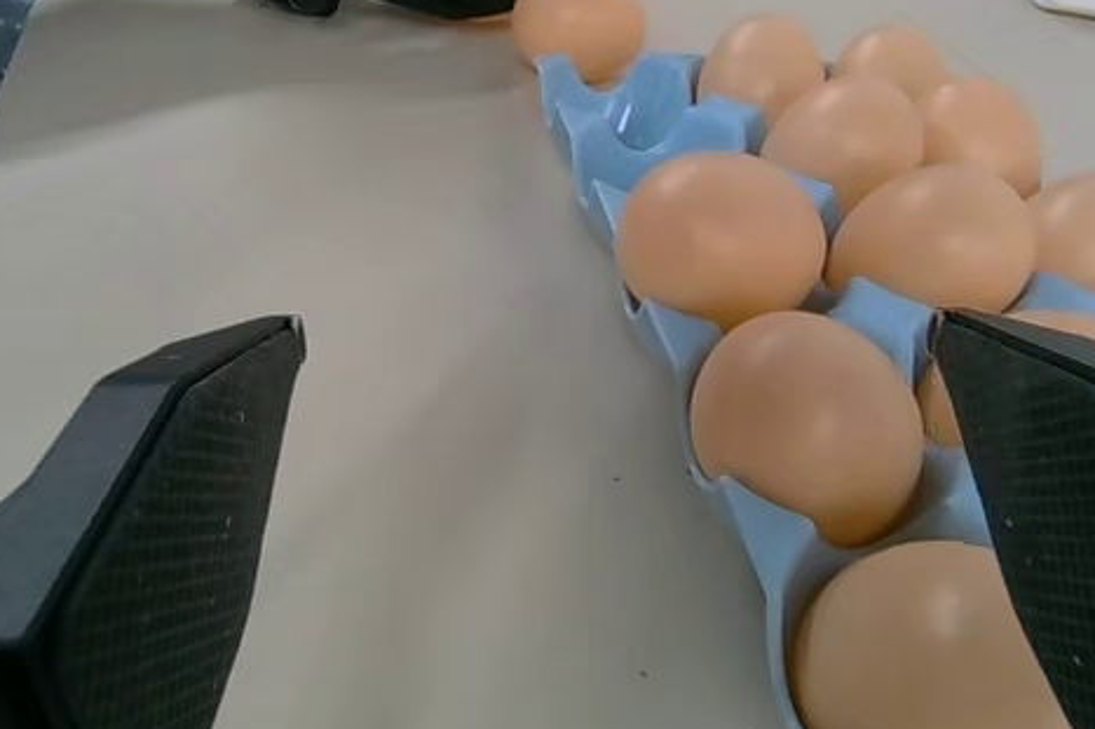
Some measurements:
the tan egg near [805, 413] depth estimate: 16.5 cm
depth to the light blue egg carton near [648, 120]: 29.9 cm
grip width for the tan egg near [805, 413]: 4.3 cm
